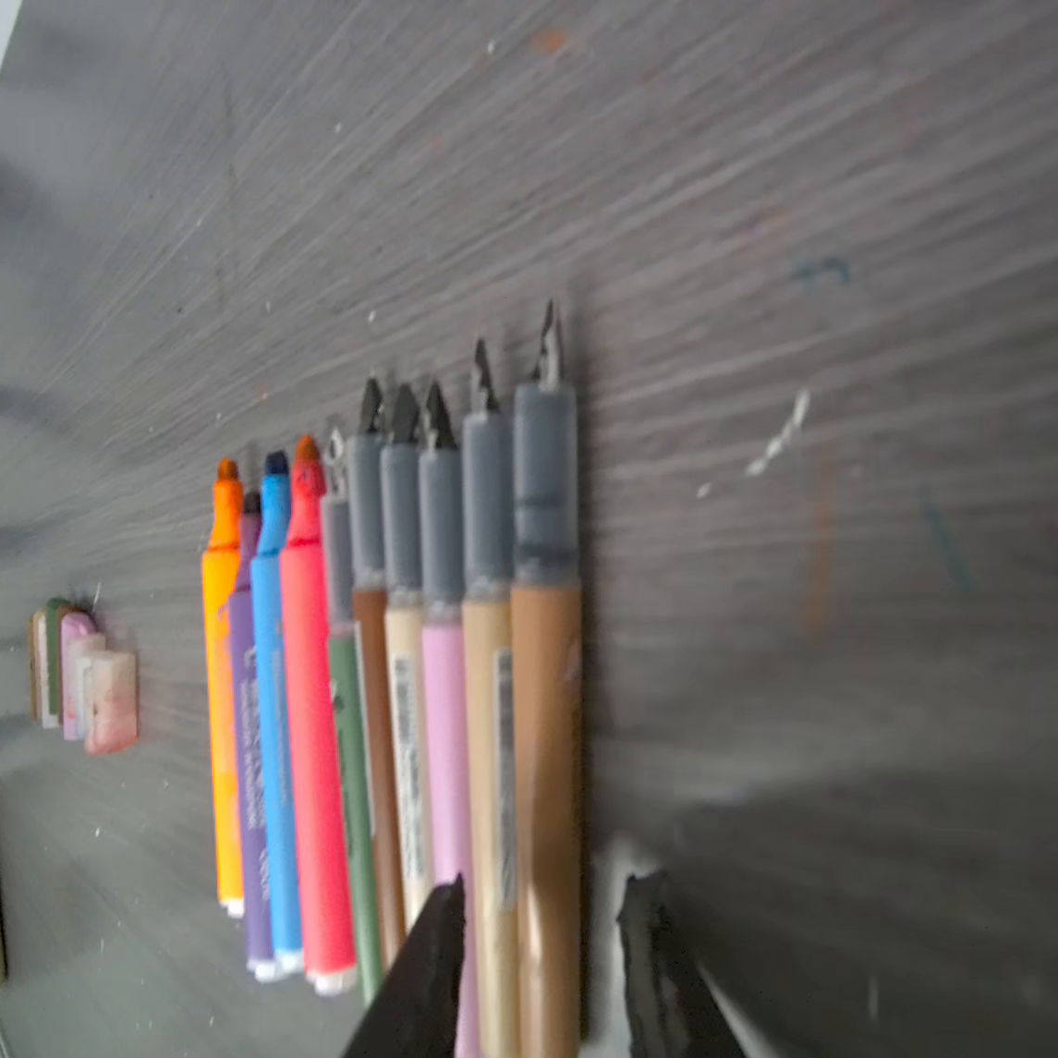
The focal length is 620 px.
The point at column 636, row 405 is zero centimetres above the table.
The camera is eight centimetres above the table.
